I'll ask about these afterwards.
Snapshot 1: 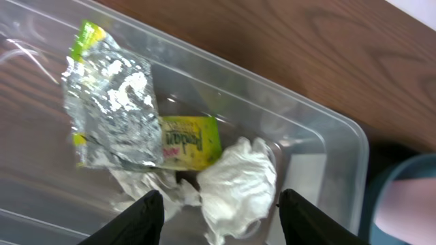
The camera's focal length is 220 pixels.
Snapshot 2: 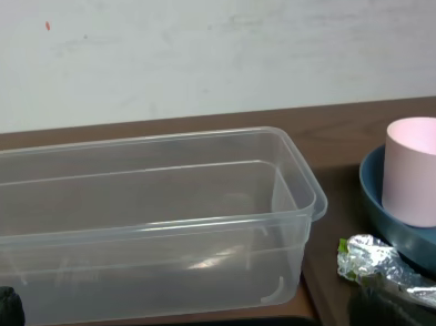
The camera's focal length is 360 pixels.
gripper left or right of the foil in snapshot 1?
right
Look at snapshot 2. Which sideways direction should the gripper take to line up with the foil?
right
